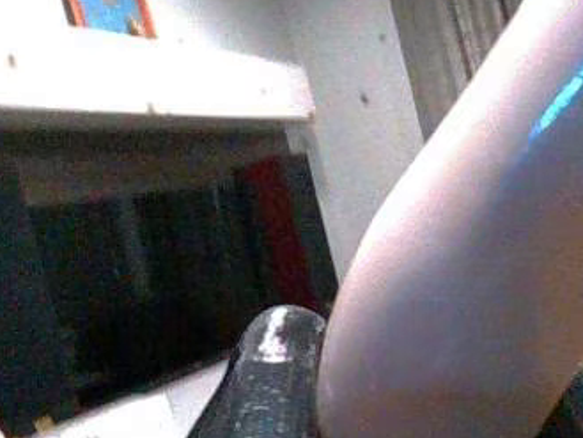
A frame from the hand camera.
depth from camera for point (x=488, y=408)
About 0.060 m.

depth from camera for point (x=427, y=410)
About 0.061 m.

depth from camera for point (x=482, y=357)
About 0.059 m.

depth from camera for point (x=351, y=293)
About 0.068 m.

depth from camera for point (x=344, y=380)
About 0.065 m.

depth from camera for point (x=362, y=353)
About 0.064 m.

